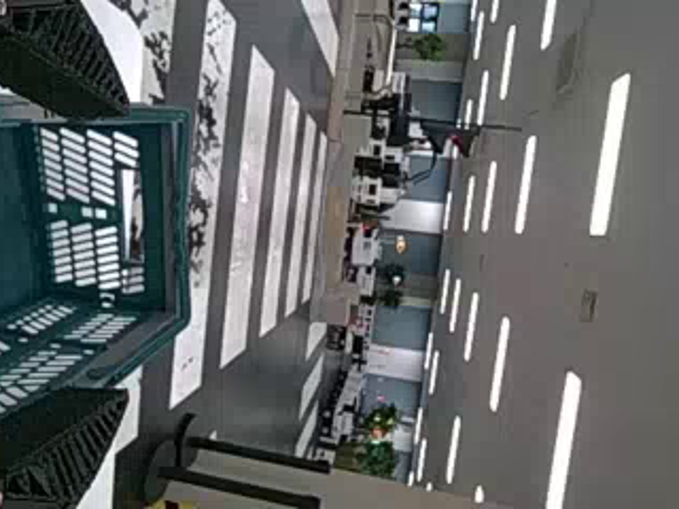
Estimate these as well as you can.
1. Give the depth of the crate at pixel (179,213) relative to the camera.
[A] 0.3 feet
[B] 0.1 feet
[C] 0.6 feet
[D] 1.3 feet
[D]
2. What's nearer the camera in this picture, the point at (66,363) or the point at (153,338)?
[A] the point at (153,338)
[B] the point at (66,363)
[B]
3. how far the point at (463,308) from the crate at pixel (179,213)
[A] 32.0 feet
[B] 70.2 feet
[A]
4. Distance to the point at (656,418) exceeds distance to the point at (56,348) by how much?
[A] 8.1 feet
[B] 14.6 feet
[A]
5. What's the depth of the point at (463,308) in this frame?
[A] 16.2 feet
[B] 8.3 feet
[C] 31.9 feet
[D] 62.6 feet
[C]
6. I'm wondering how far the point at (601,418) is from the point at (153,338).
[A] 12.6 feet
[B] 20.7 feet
[A]
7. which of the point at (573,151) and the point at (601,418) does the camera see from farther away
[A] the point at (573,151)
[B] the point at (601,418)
[A]
